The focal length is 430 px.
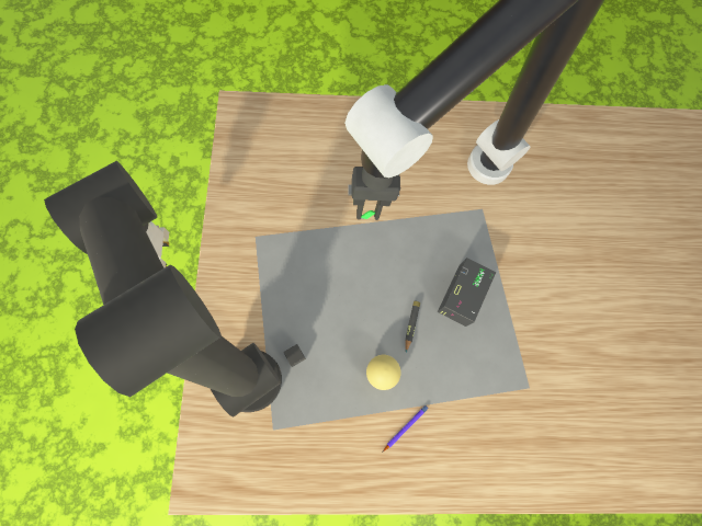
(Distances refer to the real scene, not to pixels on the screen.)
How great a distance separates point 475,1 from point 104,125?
2066 mm

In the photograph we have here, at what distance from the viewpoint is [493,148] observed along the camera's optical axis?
101.9 cm

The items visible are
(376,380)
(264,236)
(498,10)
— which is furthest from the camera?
(264,236)

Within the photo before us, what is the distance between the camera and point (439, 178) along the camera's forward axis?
3.685ft

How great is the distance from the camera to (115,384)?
42.6cm

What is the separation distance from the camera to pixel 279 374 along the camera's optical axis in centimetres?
92.2

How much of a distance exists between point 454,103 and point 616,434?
2.738 feet

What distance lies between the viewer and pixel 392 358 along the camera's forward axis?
3.016 feet

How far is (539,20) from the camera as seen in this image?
52.8 cm

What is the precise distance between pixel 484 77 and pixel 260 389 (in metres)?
0.649

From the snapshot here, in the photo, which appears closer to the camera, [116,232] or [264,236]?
[116,232]

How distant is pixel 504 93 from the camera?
7.282 feet

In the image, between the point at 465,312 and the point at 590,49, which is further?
the point at 590,49

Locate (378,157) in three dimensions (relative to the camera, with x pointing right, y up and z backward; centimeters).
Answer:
(3.8, 14.3, -58.2)

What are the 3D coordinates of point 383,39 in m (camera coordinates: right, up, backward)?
(0.172, 1.188, -2.286)

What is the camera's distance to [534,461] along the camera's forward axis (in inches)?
36.45

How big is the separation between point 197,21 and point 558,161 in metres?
2.022
